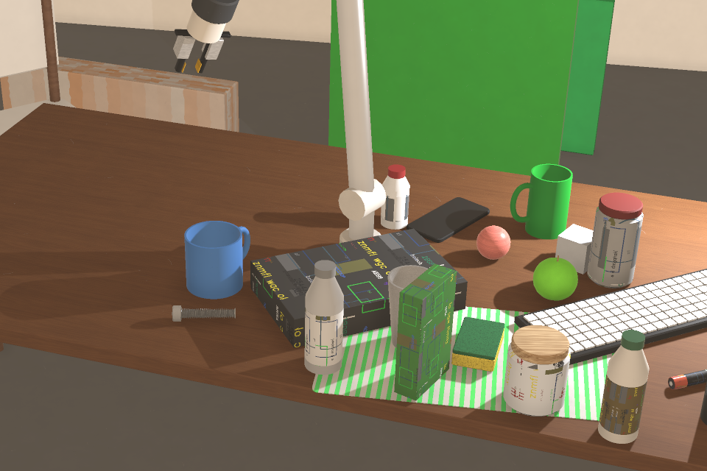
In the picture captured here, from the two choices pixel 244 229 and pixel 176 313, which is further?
pixel 244 229

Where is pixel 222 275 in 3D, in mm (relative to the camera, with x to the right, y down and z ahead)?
(-204, 63, 1941)

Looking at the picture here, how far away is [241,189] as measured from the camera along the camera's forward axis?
7.518 ft

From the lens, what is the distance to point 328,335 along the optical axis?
69.06 inches

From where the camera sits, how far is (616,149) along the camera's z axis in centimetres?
432.9

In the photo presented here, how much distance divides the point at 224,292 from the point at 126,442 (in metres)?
1.020

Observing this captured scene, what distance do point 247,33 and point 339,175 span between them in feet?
9.721

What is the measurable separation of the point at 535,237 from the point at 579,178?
6.591 ft

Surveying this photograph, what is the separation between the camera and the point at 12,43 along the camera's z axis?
128.22 inches

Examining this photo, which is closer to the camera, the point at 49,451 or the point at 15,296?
the point at 15,296

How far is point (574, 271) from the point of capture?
6.436 feet

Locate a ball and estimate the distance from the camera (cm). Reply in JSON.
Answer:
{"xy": [493, 242], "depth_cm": 205.7}

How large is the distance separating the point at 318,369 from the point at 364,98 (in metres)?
0.447

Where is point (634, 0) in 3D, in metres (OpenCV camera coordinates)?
(1.108, -0.928, 4.907)

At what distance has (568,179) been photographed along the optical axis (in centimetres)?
211.6

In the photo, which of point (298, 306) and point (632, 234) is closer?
point (298, 306)

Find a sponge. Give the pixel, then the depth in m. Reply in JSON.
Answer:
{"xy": [478, 344], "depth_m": 1.819}

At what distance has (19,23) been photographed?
3.245 metres

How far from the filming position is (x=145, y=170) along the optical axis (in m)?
2.349
